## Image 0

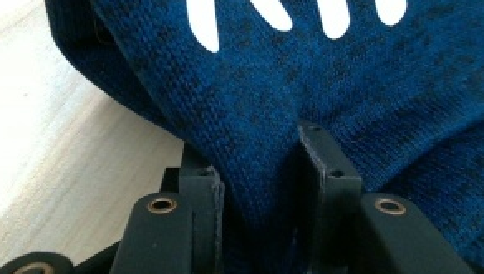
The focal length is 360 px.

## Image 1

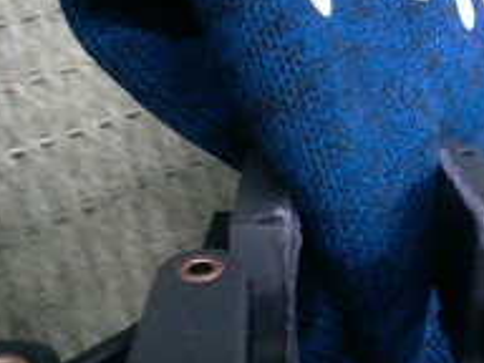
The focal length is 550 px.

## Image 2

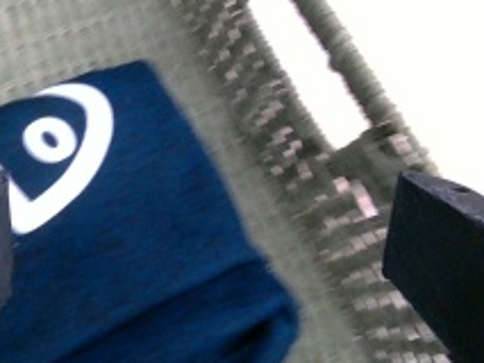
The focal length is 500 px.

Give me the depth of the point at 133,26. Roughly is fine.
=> About 0.29 meters.
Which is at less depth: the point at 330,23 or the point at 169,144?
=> The point at 330,23.
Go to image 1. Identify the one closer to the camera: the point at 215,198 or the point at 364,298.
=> The point at 364,298.
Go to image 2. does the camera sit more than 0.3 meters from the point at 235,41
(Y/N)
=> N.
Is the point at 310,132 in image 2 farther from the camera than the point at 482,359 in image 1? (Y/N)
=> Y.
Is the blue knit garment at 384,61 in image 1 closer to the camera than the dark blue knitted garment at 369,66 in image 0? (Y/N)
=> Y.
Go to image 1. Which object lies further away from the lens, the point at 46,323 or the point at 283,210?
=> The point at 46,323.
